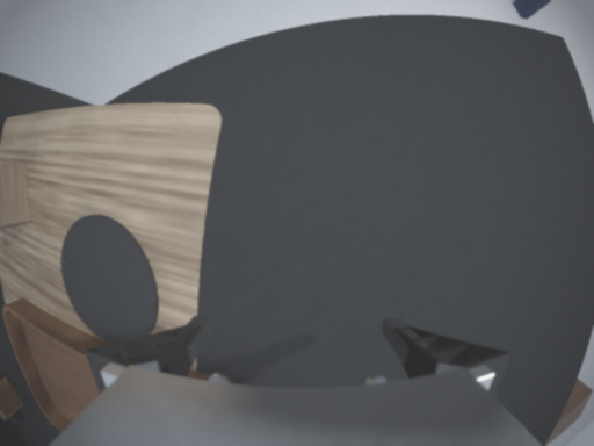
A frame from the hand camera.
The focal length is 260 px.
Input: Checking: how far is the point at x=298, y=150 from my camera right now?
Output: The depth is 12.3 centimetres.
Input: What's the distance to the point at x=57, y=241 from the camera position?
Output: Around 13.4 centimetres.
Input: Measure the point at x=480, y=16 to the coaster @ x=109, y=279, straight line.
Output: Approximately 182.3 centimetres.
